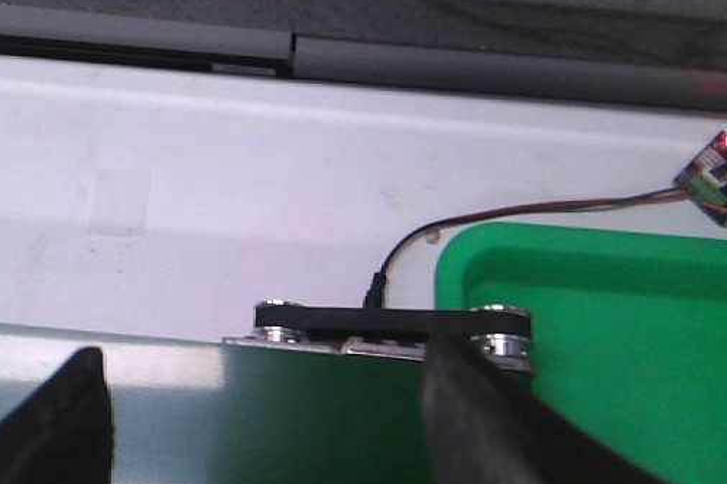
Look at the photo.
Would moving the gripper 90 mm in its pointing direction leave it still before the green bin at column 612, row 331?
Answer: Yes
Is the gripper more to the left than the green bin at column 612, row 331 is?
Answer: Yes
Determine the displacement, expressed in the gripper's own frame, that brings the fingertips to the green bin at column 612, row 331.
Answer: Right by 173 mm / down by 119 mm / forward by 219 mm
